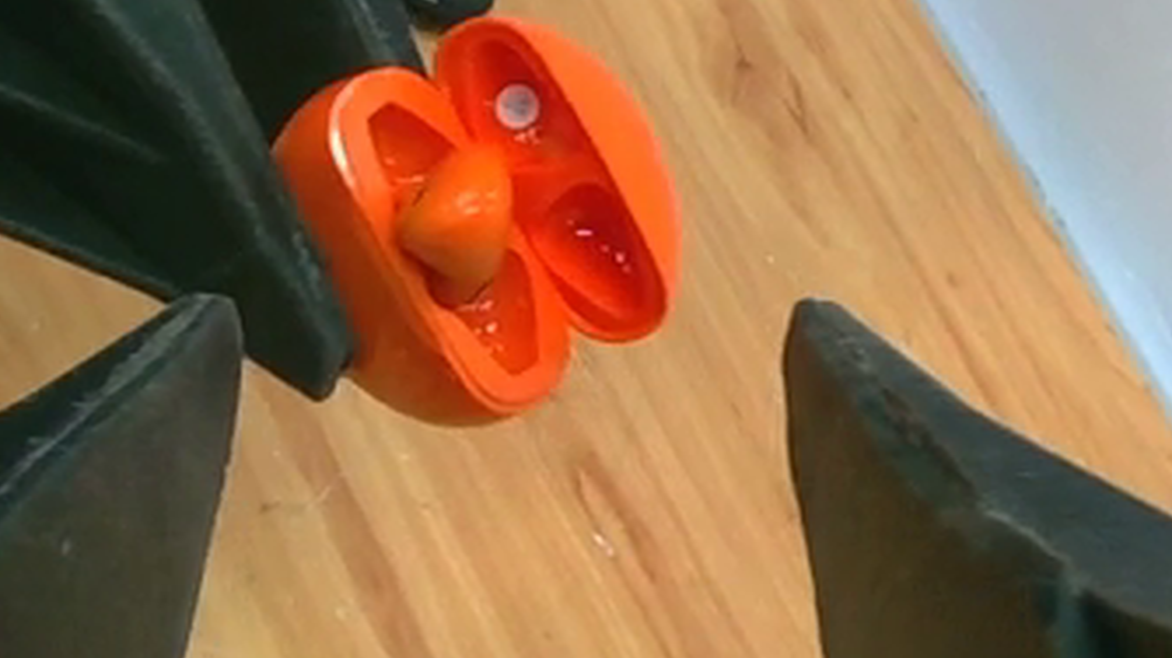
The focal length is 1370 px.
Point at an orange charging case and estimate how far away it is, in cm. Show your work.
Pixel: (488, 201)
Endpoints: (341, 289), (654, 140)
Apparent size = √((654 - 341)² + (289 - 140)²) = 347 px
Real size ≈ 4.5 cm
Distance = focal length · real size / apparent size = 1370 · 4.5 / 347 = 17.8 cm
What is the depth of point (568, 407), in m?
0.499
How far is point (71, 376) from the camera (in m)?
0.117
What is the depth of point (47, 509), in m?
0.093
